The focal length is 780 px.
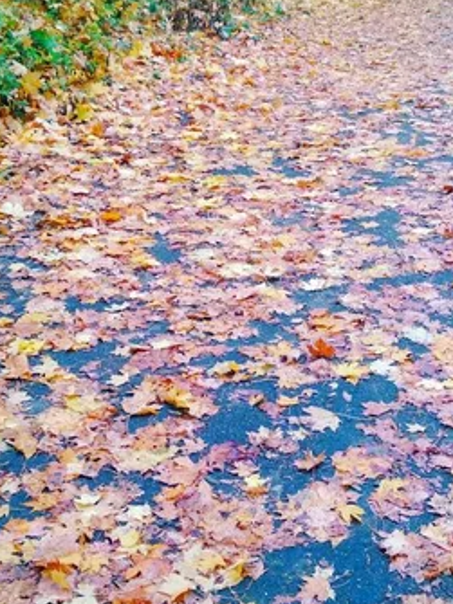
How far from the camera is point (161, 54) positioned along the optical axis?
1007 centimetres

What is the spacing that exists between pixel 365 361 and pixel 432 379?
376mm

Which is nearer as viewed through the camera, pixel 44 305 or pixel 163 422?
pixel 163 422

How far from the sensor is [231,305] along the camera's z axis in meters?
4.73

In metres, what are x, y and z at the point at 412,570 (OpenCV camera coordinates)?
(0.69, 1.00, 2.84)

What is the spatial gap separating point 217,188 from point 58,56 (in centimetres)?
290

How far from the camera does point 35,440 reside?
3.60 metres

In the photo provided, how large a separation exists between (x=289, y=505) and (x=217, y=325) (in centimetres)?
153

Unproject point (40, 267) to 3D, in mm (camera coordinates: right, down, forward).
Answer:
(-1220, -222, 5232)

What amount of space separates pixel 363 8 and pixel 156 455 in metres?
14.1

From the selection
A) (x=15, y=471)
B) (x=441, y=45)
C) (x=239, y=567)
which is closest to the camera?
(x=239, y=567)

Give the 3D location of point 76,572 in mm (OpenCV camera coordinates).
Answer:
(-556, 1008, 2902)

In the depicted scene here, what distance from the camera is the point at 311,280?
196 inches

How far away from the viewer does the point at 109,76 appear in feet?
29.6

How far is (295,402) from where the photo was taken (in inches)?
150

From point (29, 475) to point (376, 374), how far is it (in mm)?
1776

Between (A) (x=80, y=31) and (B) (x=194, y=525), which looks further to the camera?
(A) (x=80, y=31)

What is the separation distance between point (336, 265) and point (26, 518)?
2.75 metres

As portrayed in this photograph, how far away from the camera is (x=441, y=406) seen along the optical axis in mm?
3711

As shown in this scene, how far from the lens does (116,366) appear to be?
13.7 feet

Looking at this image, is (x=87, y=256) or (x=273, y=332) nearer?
(x=273, y=332)

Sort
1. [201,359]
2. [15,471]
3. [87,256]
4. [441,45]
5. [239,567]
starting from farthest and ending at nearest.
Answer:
1. [441,45]
2. [87,256]
3. [201,359]
4. [15,471]
5. [239,567]

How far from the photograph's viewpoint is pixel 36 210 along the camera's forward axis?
6052 mm
